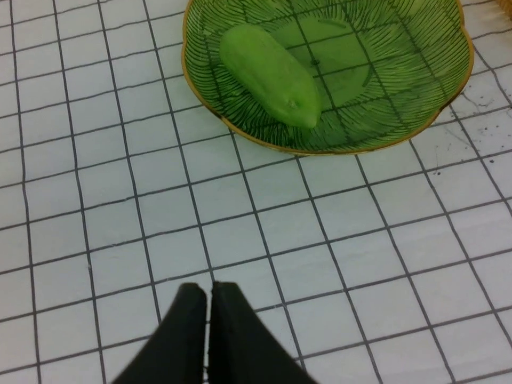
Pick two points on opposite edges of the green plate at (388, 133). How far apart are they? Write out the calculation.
Actual span ≈ 23.1 cm
Edge pixels: (185, 77), (469, 77)
Apparent span = 469 - 185 = 284 px
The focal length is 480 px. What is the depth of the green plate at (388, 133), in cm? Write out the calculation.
Distance = focal length · actual span / apparent span = 480 · 23.1 / 284 = 39.0 cm
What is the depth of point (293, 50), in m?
0.468
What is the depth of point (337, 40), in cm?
46.8
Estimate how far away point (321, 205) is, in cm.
39.8
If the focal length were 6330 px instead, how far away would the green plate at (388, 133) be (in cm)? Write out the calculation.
Distance = focal length · actual span / apparent span = 6330 · 23.1 / 284 = 514.9 cm
